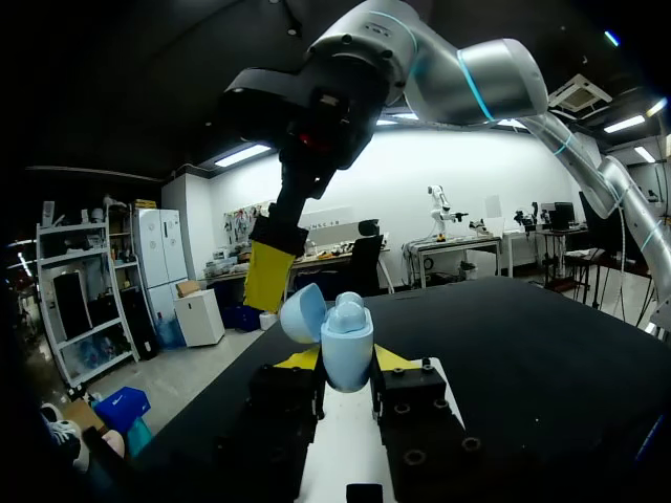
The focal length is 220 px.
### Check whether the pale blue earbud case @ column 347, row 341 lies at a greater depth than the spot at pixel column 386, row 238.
No.

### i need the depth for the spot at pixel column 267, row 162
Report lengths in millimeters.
The depth is 3098 millimeters.

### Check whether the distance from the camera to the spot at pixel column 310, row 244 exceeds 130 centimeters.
Yes.

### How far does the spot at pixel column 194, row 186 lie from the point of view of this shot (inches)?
Its depth is about 112.4 inches.

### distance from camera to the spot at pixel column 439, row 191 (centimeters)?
It's about 257.7 centimeters away.

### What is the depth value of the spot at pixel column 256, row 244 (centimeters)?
Close to 10.3 centimeters.

